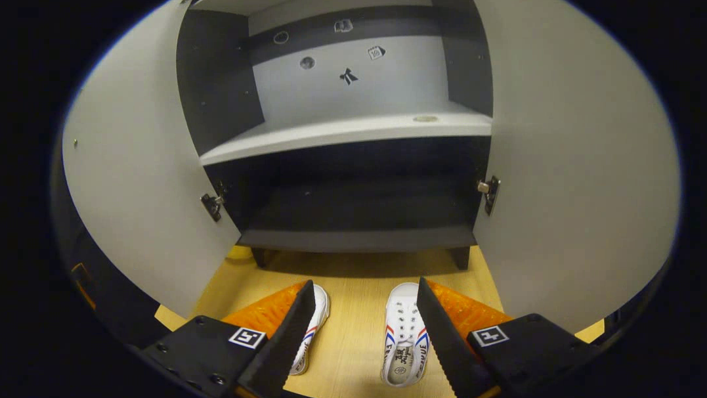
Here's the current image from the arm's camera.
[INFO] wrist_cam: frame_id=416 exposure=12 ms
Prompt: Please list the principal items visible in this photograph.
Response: The photograph shows an open cabinet with two doors, a pair of white shoes, a wooden-looking surface, and two gripper fingers with orange parts and square markers.

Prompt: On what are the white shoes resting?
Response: The white shoes are resting on a light, wooden-looking surface in front of the cabinet.

Prompt: Can you measure the light wooden floor located at x=352, y=349 to point x=342, y=310 in cm?
Response: 9.1 cm

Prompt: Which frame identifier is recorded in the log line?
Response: Frame 416

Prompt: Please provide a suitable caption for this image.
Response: A two-fingered gripper is positioned over a pair of white shoes in front of an open, empty-looking cabinet.

